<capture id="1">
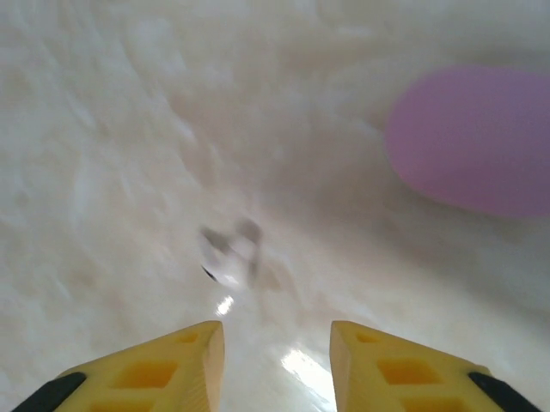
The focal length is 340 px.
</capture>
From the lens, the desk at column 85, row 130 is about 188 millimetres away.
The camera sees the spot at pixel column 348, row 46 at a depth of 134 millimetres.
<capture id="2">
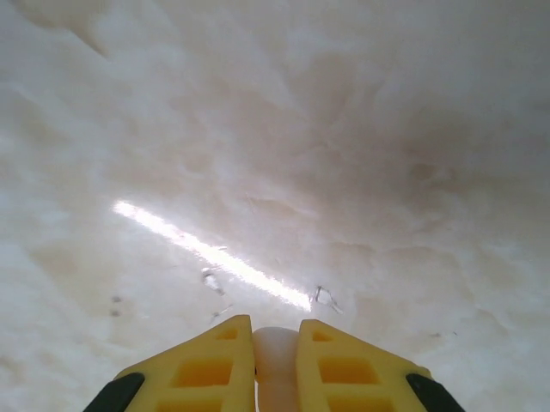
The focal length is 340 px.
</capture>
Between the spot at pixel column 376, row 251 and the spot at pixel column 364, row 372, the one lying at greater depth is the spot at pixel column 376, row 251.
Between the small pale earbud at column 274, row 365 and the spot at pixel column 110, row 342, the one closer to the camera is the small pale earbud at column 274, row 365.
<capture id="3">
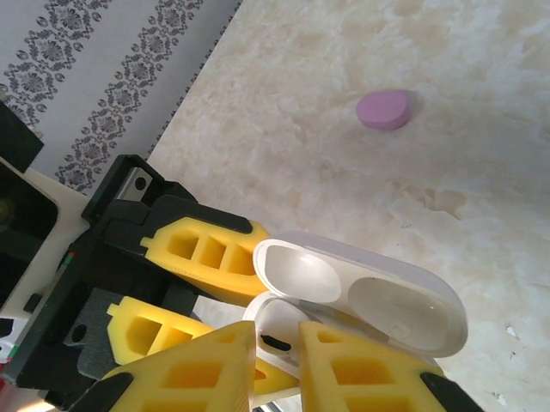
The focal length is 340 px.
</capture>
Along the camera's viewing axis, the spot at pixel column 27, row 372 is 108 millimetres out.
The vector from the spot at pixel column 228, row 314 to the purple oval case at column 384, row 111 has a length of 315 millimetres.
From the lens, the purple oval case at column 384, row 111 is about 382 millimetres away.
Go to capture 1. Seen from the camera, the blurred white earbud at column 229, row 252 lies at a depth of 156 millimetres.
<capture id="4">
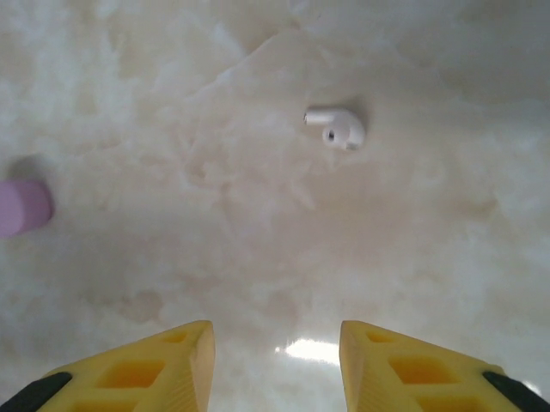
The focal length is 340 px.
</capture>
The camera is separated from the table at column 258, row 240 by 200 millimetres.
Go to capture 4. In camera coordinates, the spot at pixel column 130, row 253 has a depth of 238 millimetres.
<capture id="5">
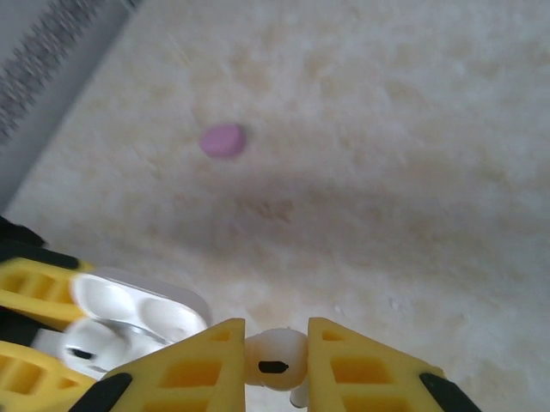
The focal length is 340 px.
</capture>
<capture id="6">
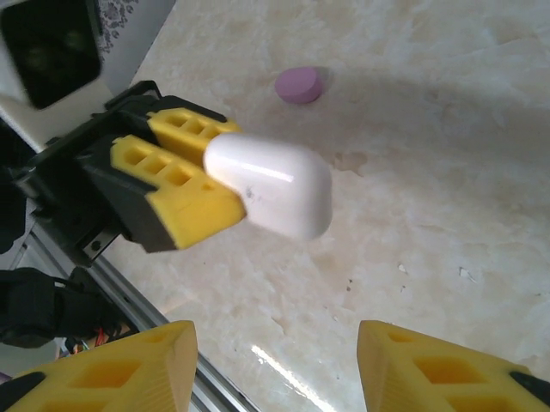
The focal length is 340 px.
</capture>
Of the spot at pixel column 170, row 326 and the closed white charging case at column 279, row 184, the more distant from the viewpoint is the closed white charging case at column 279, row 184.
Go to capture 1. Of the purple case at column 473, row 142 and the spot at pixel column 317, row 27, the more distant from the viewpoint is the spot at pixel column 317, row 27.
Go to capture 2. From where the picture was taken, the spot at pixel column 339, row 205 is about 138 millimetres away.
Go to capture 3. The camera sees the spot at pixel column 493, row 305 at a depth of 292 millimetres.
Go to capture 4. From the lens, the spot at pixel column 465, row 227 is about 159 millimetres away.
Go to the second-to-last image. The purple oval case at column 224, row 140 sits 429 millimetres from the camera.
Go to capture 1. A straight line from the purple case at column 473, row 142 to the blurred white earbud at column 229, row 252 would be 106 millimetres long.
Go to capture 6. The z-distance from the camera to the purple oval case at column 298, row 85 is 416 millimetres.
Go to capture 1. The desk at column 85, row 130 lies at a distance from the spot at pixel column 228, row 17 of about 102 millimetres.
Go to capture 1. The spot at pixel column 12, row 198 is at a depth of 214 millimetres.
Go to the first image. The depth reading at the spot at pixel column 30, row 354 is 211 millimetres.
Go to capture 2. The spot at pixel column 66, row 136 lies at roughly 145 millimetres from the camera.
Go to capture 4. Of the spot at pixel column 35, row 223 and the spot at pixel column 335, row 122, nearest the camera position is the spot at pixel column 335, row 122.
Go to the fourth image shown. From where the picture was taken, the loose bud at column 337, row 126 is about 162 millimetres away.
